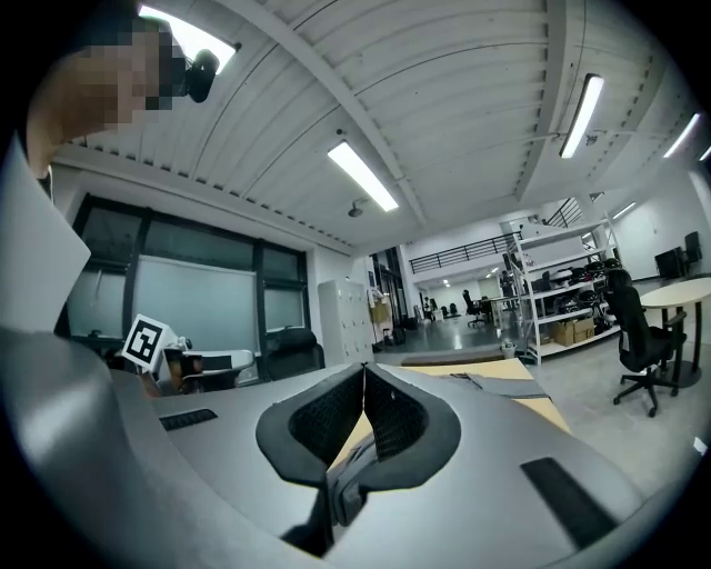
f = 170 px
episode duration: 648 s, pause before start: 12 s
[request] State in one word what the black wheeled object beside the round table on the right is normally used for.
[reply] Sitting
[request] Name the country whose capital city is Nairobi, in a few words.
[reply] Kenya
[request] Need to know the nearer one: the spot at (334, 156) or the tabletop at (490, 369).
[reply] the tabletop at (490, 369)
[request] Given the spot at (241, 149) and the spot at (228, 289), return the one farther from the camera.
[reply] the spot at (228, 289)
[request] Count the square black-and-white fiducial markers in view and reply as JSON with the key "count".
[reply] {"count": 1}
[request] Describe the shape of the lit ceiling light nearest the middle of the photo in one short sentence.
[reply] It is a long, thin rectangle.
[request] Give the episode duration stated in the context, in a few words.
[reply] 648 s
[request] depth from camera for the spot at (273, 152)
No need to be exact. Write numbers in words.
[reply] four feet
